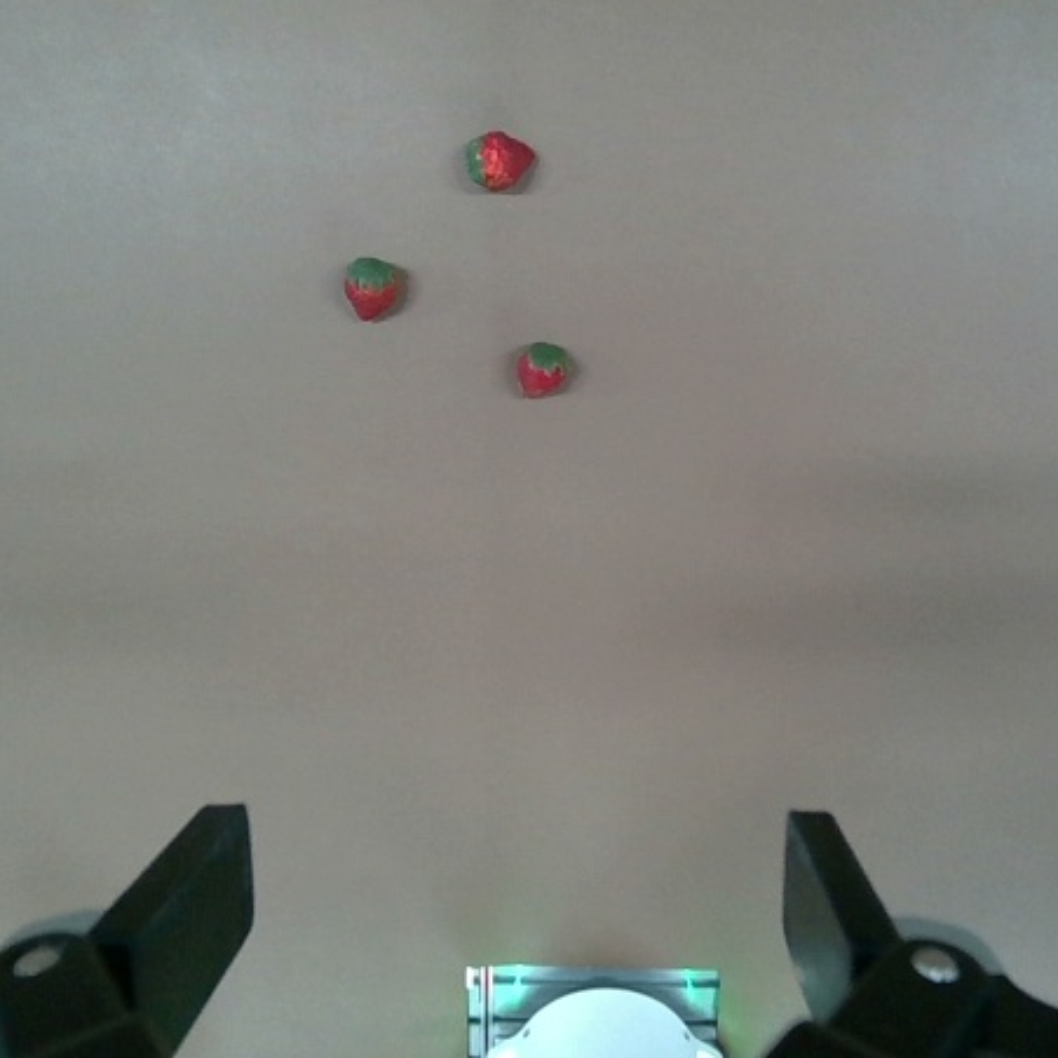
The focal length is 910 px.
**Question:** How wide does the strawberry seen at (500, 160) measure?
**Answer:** around 3.6 centimeters

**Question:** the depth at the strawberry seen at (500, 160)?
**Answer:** around 52.2 centimeters

